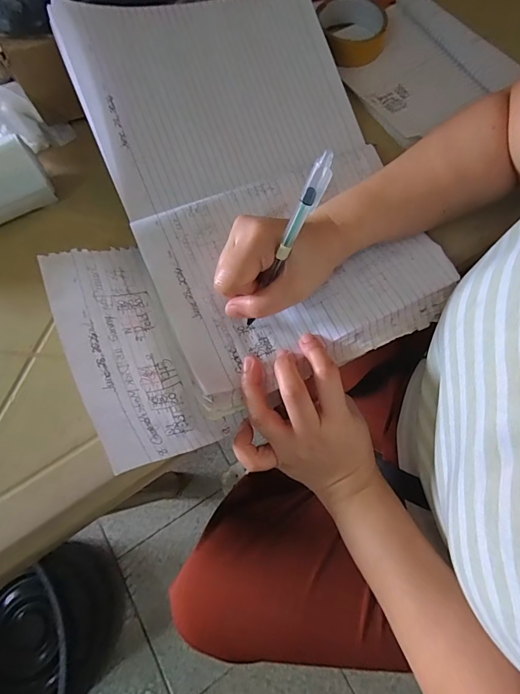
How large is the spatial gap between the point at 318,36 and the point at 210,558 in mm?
592

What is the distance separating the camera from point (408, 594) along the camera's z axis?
30.8 centimetres

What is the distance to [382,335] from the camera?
327 mm

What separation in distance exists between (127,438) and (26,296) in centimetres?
17.2

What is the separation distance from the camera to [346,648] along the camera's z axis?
1.438 ft

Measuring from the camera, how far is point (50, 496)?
312 millimetres

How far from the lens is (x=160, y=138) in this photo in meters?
0.363

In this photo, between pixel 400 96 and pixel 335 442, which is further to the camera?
pixel 400 96

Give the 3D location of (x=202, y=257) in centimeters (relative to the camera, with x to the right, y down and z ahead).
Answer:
(-4.8, -8.3, 35.3)

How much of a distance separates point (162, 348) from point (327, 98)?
30.0cm

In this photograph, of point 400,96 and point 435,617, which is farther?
point 400,96

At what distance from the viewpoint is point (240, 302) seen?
30.6cm

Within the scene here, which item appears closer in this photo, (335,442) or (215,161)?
(335,442)

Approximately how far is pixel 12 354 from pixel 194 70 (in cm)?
30.2

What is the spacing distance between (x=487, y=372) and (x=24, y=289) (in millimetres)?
373

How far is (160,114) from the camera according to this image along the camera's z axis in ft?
1.181

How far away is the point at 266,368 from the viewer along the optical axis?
1.085 feet

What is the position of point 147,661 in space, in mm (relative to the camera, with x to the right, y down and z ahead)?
(-211, 608, 879)

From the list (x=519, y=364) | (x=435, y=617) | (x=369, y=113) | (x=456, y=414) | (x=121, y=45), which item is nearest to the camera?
(x=519, y=364)

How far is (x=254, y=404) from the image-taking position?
31.1cm

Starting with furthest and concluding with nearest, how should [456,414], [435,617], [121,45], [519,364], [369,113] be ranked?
[369,113] → [121,45] → [435,617] → [456,414] → [519,364]

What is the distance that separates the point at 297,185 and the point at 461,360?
0.221 m

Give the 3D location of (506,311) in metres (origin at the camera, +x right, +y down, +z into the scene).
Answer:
(0.153, -0.023, 0.228)
